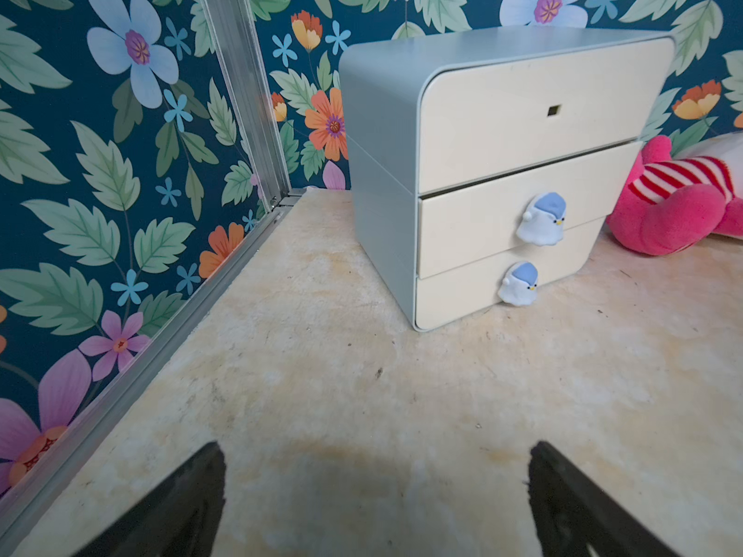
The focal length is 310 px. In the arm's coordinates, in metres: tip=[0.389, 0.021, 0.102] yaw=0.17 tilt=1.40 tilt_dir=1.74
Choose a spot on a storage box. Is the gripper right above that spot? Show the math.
Storage box: pixel (487, 119)
Where the gripper would land: (398, 549)
Error right in the picture ≈ 0.056 m
Error up in the picture ≈ 0.129 m
Picture right, in the arm's axes = (cos(yaw), sin(yaw)) = (cos(0.17), sin(0.17)) = (0.986, 0.169)
Picture up, in the arm's axes = (-sin(yaw), cos(yaw)) = (-0.169, 0.986)
Move = error right · picture right + error up · picture up = 0.056 · (0.986, 0.169) + 0.129 · (-0.169, 0.986) = (0.033, 0.137) m
Target = tip + move = (0.389, 0.021) + (0.033, 0.137) = (0.422, 0.158) m
Distance to move = √(0.033² + 0.137²) = 0.141 m
Lined up (within 0.02 m)? 0.141 ≥ 0.02, so no
